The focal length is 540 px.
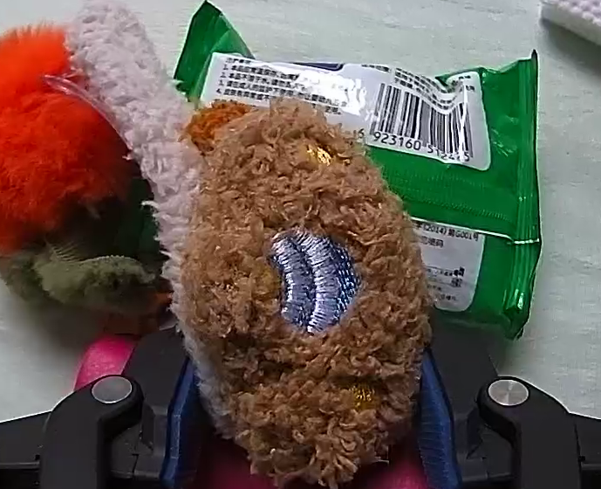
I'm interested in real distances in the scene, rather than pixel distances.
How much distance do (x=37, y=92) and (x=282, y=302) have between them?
0.082m

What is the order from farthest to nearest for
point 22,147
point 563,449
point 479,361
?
point 22,147, point 479,361, point 563,449

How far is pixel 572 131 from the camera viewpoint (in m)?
0.141

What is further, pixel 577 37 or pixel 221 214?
pixel 577 37

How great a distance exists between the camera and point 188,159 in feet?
0.295

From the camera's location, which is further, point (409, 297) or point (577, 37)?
point (577, 37)

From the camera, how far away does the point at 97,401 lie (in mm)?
76

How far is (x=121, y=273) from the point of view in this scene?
0.392 feet

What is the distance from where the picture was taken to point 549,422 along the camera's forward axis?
71 mm

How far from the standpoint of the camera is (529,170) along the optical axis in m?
0.116

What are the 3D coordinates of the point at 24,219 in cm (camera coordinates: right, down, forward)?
(-6.6, -0.4, 11.6)

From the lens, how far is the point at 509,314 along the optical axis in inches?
4.58

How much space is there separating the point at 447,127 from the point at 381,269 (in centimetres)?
5.1

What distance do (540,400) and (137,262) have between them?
0.091m

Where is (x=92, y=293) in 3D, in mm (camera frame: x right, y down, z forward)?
(-49, 13, 121)

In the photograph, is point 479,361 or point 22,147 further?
point 22,147

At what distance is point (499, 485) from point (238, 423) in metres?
0.039

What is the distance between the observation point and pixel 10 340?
151mm

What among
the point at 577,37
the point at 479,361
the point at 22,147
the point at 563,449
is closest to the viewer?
the point at 563,449

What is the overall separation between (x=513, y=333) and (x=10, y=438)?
10.8cm

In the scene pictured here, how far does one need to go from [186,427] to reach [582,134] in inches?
5.18

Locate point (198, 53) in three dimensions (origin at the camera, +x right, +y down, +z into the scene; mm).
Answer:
(-27, -48, 130)

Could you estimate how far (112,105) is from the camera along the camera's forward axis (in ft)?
0.316
